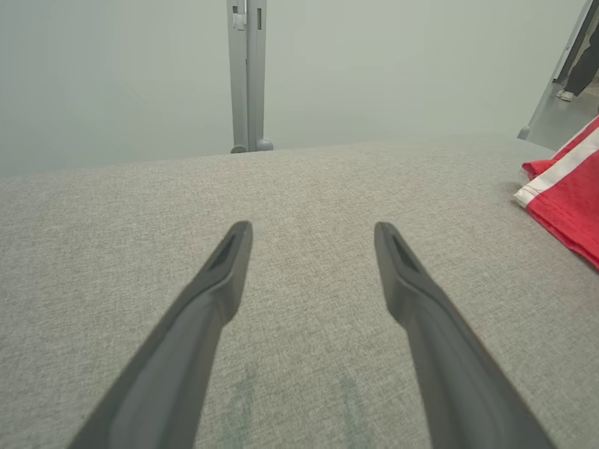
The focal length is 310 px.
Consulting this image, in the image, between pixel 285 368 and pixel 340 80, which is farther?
pixel 340 80

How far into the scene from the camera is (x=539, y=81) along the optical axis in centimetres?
92.2

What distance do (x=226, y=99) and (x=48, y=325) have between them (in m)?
0.555

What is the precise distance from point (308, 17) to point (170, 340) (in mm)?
690

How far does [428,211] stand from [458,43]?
2.377 ft

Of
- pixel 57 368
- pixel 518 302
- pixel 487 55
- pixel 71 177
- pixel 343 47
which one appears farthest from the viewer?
pixel 487 55

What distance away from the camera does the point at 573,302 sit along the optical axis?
204 mm

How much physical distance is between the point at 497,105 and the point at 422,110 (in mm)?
302

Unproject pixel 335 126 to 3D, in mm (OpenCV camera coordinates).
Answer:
(93, -252, 762)

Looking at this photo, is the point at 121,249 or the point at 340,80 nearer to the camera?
the point at 121,249

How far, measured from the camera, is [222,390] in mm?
141

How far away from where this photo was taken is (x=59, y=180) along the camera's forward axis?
28.5 centimetres

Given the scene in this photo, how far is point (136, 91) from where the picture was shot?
1.787 feet

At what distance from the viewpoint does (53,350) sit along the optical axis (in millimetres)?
147

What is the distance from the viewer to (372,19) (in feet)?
2.093

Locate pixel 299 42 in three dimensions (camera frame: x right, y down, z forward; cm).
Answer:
(0.0, -38.0, 61.3)

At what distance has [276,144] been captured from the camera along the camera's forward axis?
0.730m

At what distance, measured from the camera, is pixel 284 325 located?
169 millimetres

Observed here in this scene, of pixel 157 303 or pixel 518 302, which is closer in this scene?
pixel 157 303

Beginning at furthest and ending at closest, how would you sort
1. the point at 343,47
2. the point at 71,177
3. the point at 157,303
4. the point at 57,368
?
the point at 343,47 → the point at 71,177 → the point at 157,303 → the point at 57,368

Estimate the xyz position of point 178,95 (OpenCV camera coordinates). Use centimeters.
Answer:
(-23.2, -25.1, 57.6)

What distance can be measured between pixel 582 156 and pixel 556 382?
0.716 ft

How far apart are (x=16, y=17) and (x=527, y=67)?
4.003ft
